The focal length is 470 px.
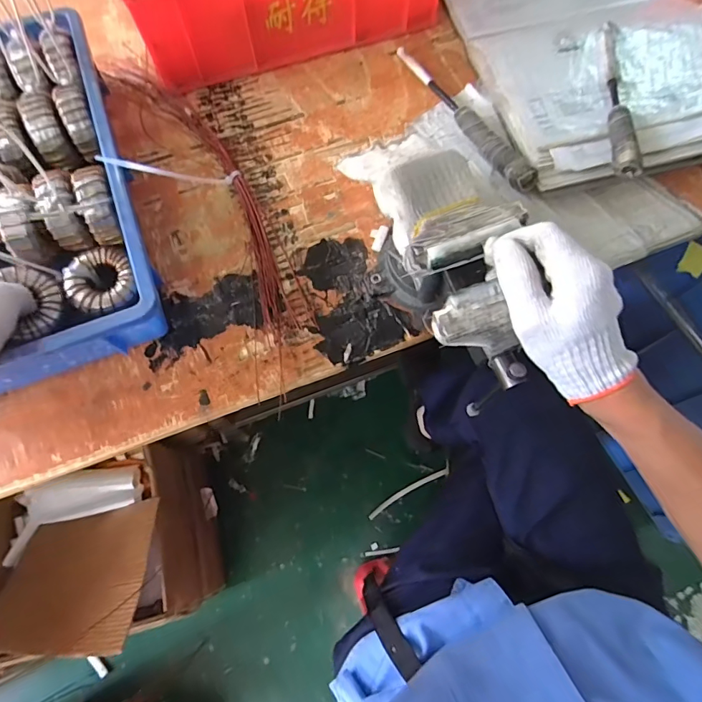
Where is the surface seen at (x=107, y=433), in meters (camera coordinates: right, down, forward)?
(-0.239, 0.081, 0.461)

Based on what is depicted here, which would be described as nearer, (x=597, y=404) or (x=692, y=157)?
(x=597, y=404)

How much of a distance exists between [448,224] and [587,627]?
35.2 centimetres

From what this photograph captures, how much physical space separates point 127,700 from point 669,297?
1.356 meters

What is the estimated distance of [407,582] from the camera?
0.533 metres

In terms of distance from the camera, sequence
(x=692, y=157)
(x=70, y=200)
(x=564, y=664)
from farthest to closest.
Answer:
(x=692, y=157) > (x=70, y=200) > (x=564, y=664)

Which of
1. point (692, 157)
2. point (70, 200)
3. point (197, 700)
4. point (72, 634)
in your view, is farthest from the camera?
point (197, 700)

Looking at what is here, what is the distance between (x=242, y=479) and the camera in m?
1.178

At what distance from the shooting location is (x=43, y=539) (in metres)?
0.855

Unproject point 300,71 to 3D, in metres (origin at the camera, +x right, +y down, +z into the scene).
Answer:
(-0.067, -0.373, 0.626)

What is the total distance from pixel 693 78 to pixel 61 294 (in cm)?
76.7

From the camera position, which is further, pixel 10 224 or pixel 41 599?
pixel 41 599

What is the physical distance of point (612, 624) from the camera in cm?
39.6

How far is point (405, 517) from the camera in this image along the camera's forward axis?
3.685ft

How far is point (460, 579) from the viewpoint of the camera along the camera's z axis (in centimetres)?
52.5

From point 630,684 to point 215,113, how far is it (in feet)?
2.338

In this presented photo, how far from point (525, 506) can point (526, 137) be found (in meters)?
0.426

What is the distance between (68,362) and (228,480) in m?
0.782

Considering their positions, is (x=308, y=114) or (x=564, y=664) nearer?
(x=564, y=664)

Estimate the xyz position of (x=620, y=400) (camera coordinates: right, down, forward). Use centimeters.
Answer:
(19.7, 3.6, 34.3)

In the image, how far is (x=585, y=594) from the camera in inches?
16.66

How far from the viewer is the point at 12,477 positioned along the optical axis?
1.472 ft

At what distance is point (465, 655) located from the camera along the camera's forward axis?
1.227ft
